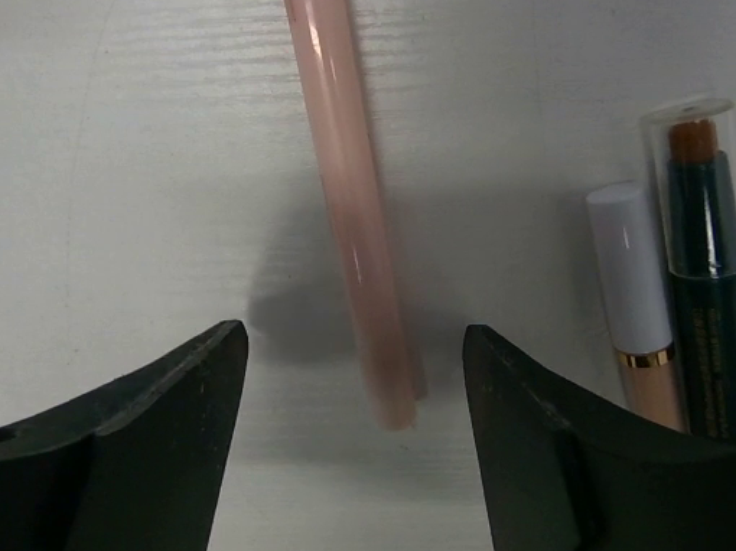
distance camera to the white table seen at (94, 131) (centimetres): 14.1
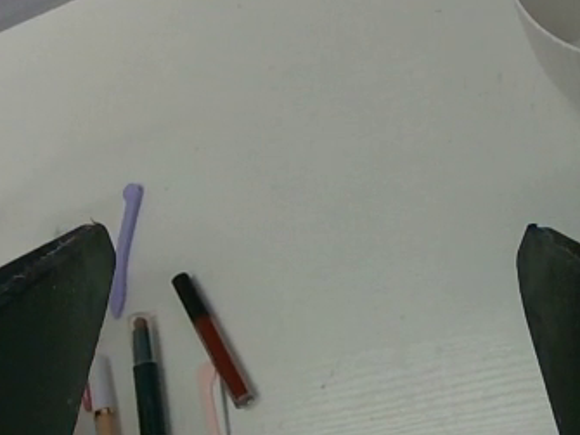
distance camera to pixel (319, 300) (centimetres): 44.1
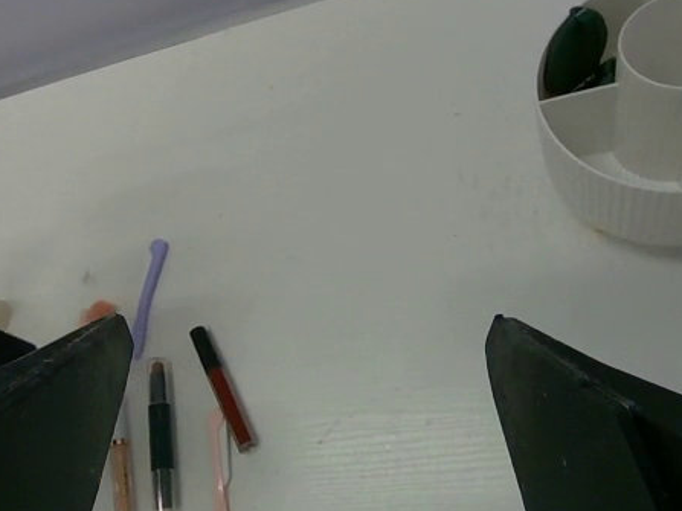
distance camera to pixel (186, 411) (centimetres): 44.7
